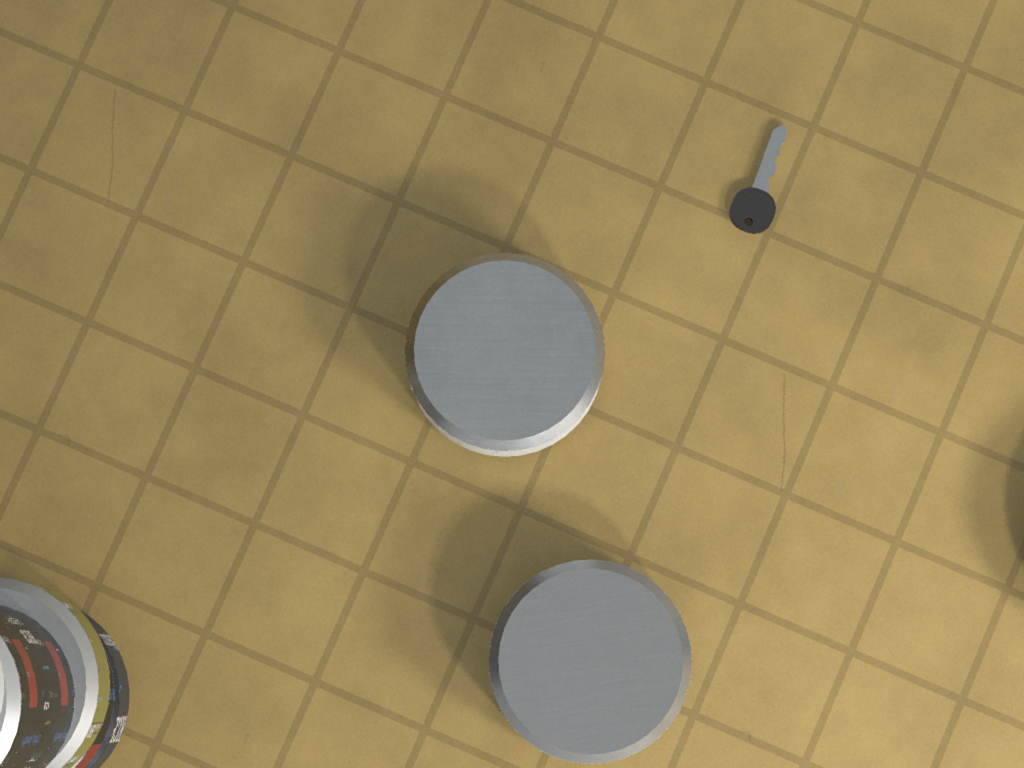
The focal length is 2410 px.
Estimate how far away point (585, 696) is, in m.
1.004
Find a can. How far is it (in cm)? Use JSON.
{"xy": [504, 354], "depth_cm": 102.1}
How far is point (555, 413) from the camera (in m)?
1.018
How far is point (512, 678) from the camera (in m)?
1.005
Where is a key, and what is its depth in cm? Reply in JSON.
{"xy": [758, 195], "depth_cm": 106.1}
